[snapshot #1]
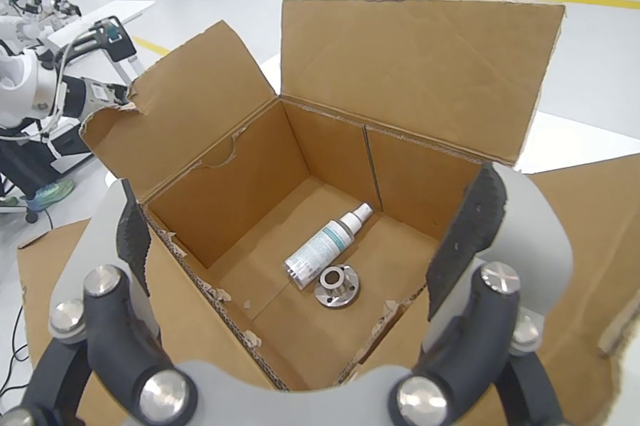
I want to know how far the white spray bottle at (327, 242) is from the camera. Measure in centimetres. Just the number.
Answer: 42.1
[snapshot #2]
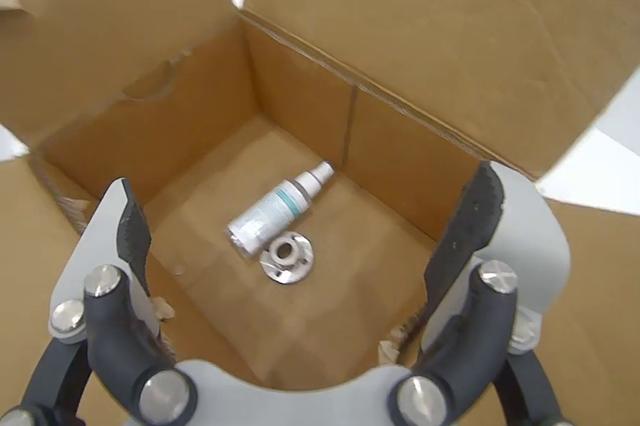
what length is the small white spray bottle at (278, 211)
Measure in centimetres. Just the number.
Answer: 13.7
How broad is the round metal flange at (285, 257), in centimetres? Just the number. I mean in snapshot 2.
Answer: 5.5
